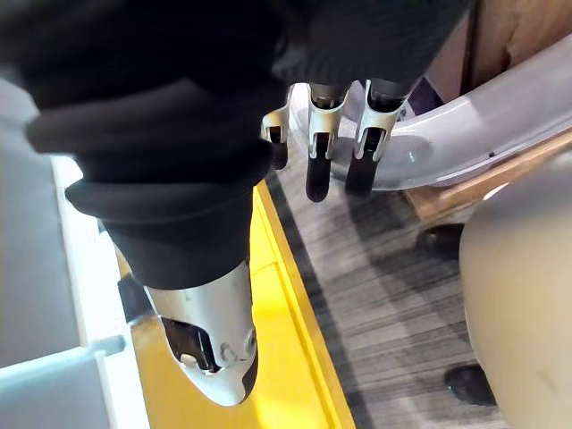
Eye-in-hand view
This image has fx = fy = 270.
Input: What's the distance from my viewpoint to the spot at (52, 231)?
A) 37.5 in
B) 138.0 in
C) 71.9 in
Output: A
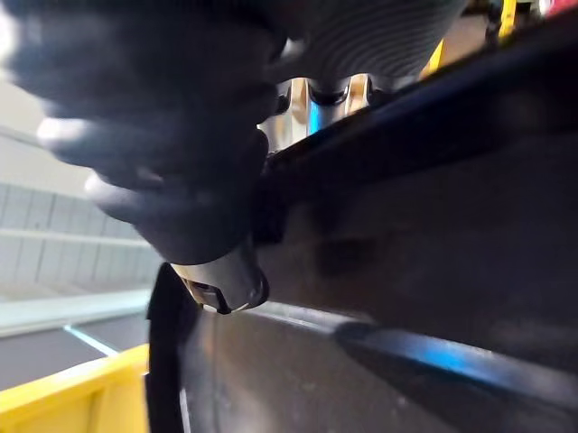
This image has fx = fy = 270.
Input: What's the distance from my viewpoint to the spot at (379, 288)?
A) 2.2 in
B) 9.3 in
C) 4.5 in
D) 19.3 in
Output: C
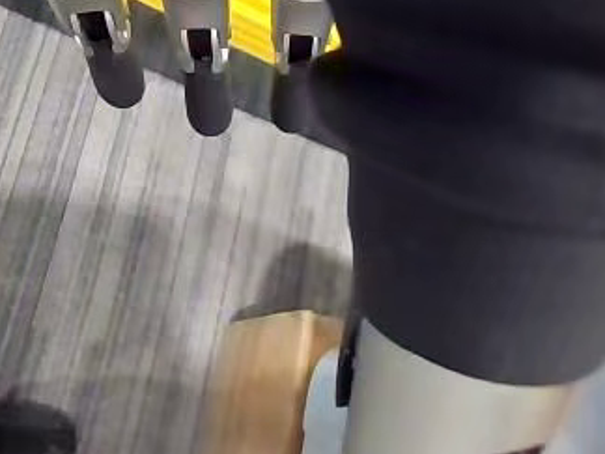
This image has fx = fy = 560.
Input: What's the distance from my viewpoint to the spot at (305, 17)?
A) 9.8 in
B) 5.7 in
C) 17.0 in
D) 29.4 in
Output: B
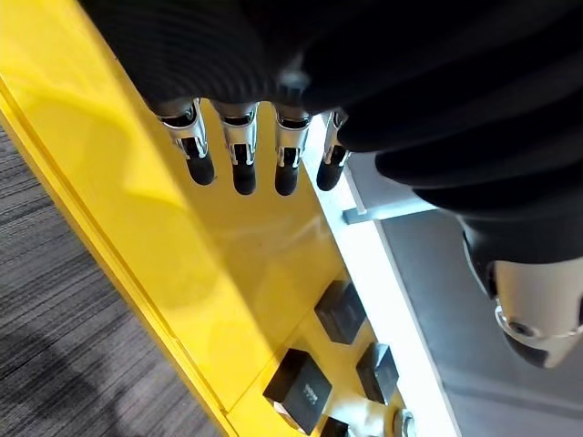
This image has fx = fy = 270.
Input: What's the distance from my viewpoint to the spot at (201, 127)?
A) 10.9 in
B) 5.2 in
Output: B
